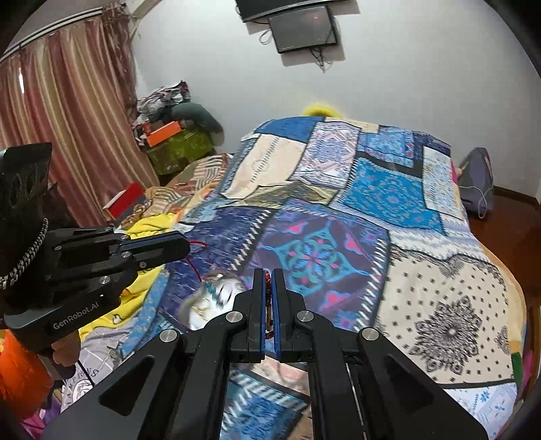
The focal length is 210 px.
Operator: depth check: the spot at column 201, row 306 vs the spot at column 252, row 246, which is farther
Options: the spot at column 201, row 306 | the spot at column 252, row 246
Robot: the spot at column 252, row 246
Operator: How much distance separates the camera from the spot at column 336, row 194?
Options: 27.6 centimetres | 44.3 centimetres
Robot: 44.3 centimetres
Operator: depth of the spot at column 289, row 188
Options: 47.0 centimetres | 22.1 centimetres | 32.3 centimetres
Robot: 47.0 centimetres
Operator: Please verify whether the lens is less than 64 centimetres from the spot at column 419, row 244.
Options: No | Yes
Robot: Yes
Operator: How far away from the viewer does the spot at column 213, row 248 sit?
Options: 9.9 centimetres | 18.8 centimetres | 35.6 centimetres
Robot: 35.6 centimetres
Operator: How far does the spot at column 415, row 203 lie from the point of view of this shot?
Options: 42.7 centimetres | 22.2 centimetres | 82.2 centimetres
Robot: 42.7 centimetres
